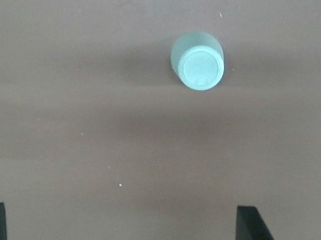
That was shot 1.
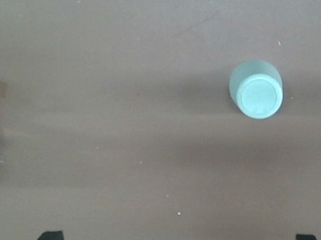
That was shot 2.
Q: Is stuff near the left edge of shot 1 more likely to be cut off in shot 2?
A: no
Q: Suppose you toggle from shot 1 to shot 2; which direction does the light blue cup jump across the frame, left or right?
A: right
